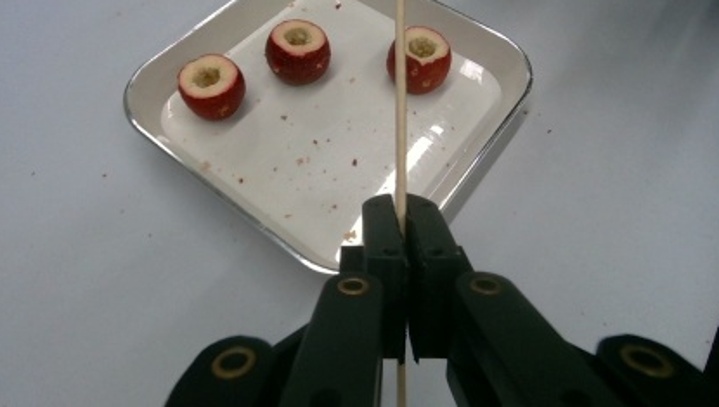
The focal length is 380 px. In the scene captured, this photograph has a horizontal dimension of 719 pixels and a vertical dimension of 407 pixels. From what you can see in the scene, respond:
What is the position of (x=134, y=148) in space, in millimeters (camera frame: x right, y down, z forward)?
(-106, -26, 175)

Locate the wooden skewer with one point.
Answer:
(401, 108)

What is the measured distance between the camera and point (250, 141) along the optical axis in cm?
17.5

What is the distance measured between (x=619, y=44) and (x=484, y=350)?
235 millimetres

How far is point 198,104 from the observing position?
16.5 cm

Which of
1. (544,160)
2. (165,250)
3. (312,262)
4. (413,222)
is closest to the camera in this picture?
(413,222)

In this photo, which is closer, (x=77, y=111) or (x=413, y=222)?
(x=413, y=222)

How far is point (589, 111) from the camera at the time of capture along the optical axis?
0.631 feet

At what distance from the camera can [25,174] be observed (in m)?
0.167

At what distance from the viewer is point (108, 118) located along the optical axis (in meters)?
0.182

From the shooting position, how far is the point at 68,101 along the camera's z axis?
0.611 ft

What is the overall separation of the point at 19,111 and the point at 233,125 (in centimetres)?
10.8

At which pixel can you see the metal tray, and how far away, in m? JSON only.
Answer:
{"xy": [149, 118], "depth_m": 0.172}

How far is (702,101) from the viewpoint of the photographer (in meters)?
0.197

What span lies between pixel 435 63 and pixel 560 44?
0.092m

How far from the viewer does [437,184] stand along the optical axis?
16.8 centimetres

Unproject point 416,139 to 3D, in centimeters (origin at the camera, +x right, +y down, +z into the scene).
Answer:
(2.7, -3.0, 17.8)

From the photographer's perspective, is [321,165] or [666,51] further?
[666,51]
